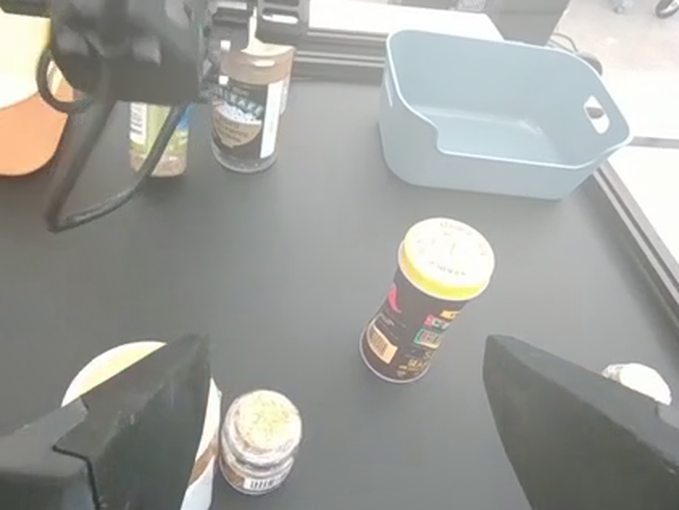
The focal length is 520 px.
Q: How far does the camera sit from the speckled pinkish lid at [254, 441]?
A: About 24.3 cm
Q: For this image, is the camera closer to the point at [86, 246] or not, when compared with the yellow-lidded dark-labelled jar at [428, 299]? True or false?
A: False
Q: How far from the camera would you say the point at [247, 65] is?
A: About 36.5 cm
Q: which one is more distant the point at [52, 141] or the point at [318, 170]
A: The point at [318, 170]
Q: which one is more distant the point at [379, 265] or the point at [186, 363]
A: The point at [379, 265]
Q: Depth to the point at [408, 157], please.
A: About 44.5 cm
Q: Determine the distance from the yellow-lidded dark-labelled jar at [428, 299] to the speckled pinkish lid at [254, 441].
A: About 11.3 cm
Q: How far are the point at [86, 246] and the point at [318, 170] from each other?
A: About 20.2 cm
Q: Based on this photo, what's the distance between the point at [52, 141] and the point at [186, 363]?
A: About 37.7 cm
